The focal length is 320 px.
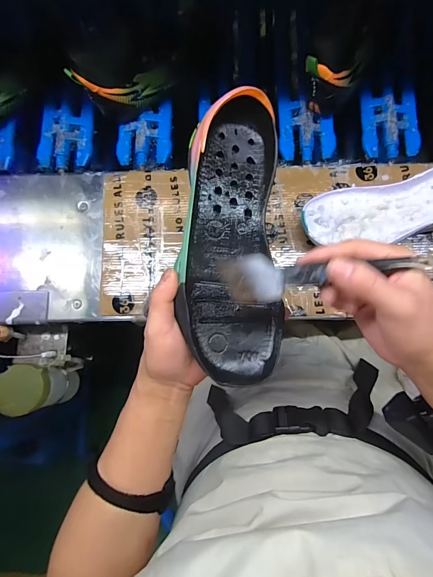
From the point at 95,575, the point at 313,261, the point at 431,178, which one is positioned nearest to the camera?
the point at 313,261

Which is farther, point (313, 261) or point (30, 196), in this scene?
point (30, 196)

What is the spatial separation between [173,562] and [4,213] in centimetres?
54.7

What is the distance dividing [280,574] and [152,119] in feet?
2.05

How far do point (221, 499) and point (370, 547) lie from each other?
14.3 centimetres

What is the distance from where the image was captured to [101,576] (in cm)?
32.1

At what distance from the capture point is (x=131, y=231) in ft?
1.71

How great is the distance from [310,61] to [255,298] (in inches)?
14.96

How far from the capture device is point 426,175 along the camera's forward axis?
1.417 ft

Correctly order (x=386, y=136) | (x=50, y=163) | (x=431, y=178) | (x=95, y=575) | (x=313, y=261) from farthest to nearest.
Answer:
(x=50, y=163) > (x=386, y=136) > (x=431, y=178) > (x=95, y=575) > (x=313, y=261)

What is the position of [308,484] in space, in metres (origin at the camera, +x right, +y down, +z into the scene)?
(0.082, 0.171, 0.281)

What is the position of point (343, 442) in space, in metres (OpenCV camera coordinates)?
(0.133, 0.158, 0.326)

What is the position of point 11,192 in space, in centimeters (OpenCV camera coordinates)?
(-32.9, -15.8, 56.6)

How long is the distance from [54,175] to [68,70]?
0.517 feet

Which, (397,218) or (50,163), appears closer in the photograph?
(397,218)

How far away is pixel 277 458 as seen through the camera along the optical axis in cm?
31.7

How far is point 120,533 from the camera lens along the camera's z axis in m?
0.34

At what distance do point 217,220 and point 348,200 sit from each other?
0.24 meters

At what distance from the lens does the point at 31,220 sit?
55.3 centimetres

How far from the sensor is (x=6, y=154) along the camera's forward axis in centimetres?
62.4

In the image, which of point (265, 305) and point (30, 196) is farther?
point (30, 196)

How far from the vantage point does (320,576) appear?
174 mm

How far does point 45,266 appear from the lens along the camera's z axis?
54.0 cm
